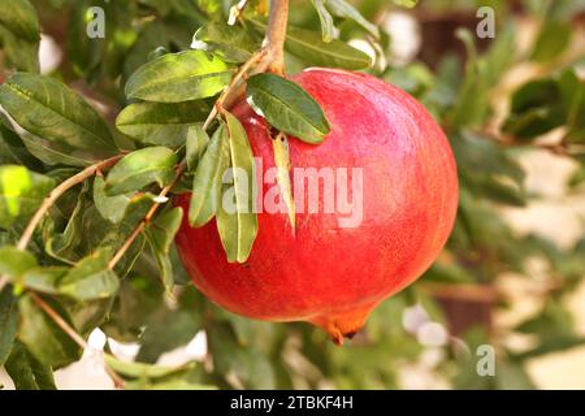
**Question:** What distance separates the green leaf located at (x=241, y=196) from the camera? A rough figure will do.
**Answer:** Its depth is about 51 centimeters.

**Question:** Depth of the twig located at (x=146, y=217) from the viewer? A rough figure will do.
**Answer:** Close to 50 centimeters.

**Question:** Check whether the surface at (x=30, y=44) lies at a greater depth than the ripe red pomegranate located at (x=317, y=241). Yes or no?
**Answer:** yes

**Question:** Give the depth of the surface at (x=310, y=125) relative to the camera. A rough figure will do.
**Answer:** It's roughly 51 centimeters from the lens.

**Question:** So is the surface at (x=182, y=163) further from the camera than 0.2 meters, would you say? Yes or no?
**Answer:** yes

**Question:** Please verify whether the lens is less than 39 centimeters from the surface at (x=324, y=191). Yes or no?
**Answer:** no

